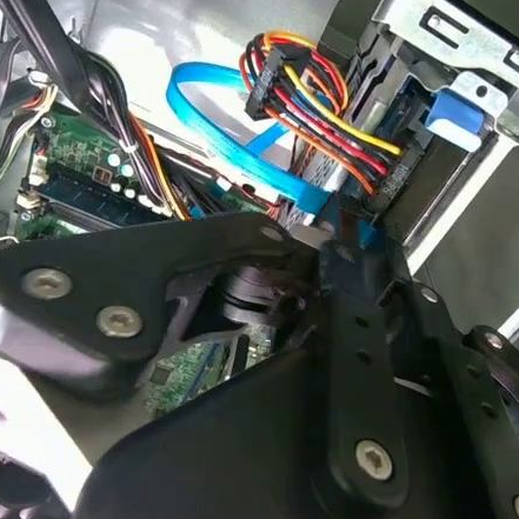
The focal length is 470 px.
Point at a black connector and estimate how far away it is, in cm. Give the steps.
Position in the image: (294, 55)
Endpoints: (258, 119), (294, 46)
Size in pixels = sqrt((294 - 258)^2 + (119 - 46)^2) = 81 px
Actual size ≈ 2.4 cm
Distance from the camera = focal length * actual size / size in pixels = 470 * 2.4 / 81 = 13.9 cm
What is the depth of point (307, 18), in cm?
26.6
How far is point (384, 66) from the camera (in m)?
0.177
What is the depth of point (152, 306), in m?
0.074
